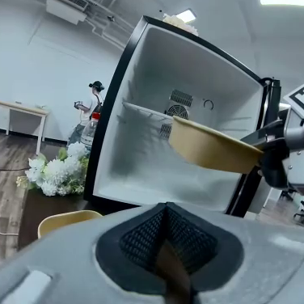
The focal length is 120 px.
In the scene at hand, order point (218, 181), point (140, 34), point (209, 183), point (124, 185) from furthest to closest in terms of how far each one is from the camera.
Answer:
point (209, 183), point (218, 181), point (124, 185), point (140, 34)

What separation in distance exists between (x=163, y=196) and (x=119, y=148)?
0.215 metres

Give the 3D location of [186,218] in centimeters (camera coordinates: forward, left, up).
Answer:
(8.1, -2.4, -4.8)

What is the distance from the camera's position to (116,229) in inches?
2.75

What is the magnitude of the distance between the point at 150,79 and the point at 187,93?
0.161 m

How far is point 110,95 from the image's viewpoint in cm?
23.3

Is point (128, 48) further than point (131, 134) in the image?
No

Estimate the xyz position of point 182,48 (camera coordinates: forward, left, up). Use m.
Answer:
(0.253, -0.074, 0.272)

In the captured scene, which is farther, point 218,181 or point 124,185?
point 218,181

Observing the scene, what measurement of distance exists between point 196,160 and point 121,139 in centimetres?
30.7

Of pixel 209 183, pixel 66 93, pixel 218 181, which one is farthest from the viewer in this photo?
pixel 66 93

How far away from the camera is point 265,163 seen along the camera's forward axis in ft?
0.523

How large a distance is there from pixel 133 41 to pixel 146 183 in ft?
1.284

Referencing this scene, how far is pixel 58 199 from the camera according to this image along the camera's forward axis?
27.0cm

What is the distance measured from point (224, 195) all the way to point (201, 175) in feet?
0.532

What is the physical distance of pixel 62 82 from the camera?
2.326 m

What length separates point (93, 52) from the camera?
7.918 ft

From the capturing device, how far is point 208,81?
0.359 meters

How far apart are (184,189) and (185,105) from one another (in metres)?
0.330

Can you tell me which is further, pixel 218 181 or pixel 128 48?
pixel 218 181

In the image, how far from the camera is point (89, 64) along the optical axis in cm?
248.2

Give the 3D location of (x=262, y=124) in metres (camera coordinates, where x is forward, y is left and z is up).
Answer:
(0.273, -0.327, 0.080)

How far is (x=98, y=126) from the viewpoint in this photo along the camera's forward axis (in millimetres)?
243
